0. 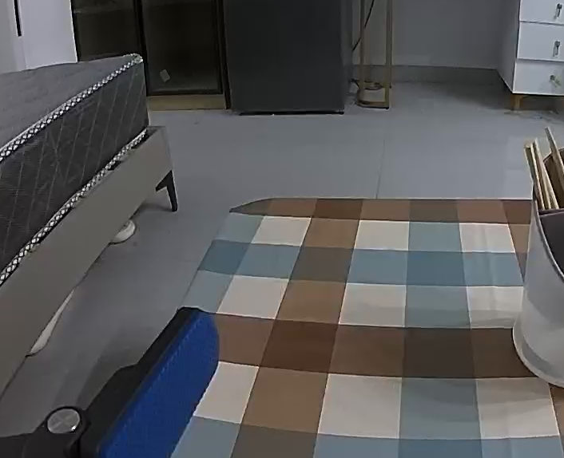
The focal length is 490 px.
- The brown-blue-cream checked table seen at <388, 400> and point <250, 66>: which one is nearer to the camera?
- the brown-blue-cream checked table seen at <388, 400>
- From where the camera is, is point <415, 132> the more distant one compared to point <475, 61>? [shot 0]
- nope
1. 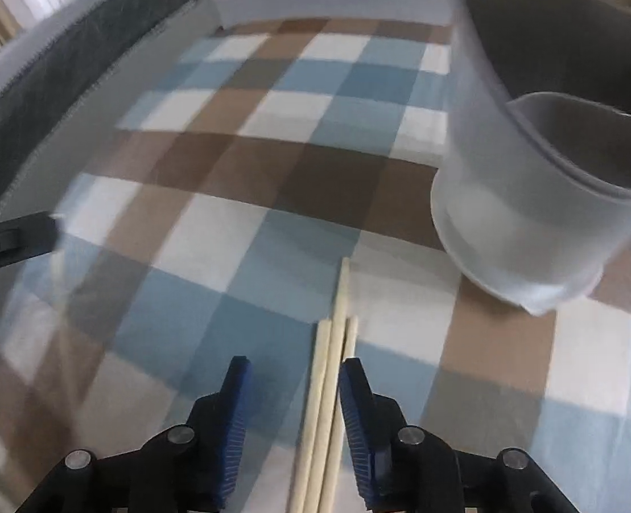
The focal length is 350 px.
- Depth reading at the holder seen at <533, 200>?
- ~0.10 metres
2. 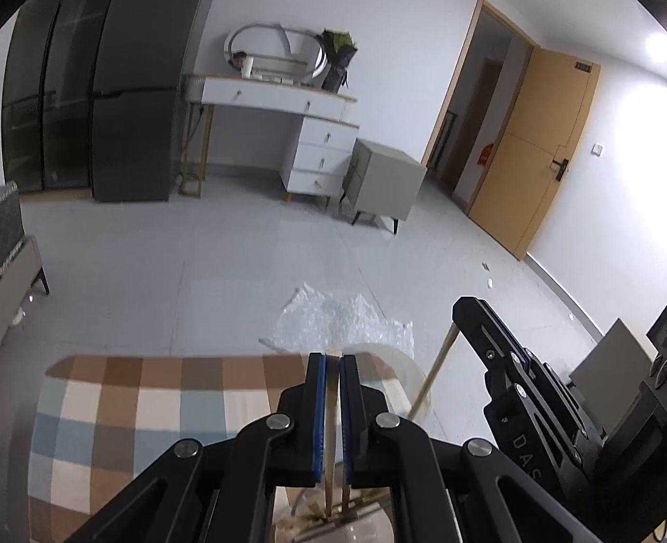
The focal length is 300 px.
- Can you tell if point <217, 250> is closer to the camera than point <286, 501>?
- nope
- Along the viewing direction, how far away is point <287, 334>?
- ~0.95 metres
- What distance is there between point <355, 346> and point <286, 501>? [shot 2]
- ~0.49 metres
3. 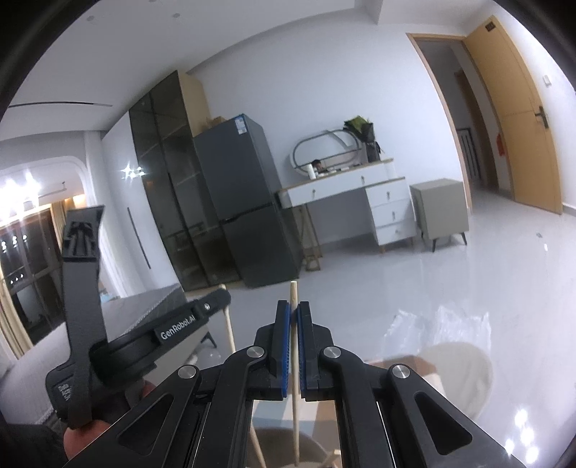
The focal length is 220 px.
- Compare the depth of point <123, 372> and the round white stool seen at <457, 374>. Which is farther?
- the round white stool seen at <457, 374>
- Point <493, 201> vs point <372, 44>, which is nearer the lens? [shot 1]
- point <493, 201>
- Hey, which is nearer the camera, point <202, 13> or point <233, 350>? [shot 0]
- point <233, 350>
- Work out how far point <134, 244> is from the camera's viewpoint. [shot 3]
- ~2.18 metres
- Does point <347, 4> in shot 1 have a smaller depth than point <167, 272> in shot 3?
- yep
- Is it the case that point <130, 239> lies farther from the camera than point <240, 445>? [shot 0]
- yep
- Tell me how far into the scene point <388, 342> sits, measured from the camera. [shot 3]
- ~0.83 metres
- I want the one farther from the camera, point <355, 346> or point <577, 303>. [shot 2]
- point <577, 303>
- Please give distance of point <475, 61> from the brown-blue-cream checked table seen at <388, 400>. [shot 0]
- ~2.25 metres
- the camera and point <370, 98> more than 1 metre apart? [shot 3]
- yep
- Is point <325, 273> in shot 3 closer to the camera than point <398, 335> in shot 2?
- nope
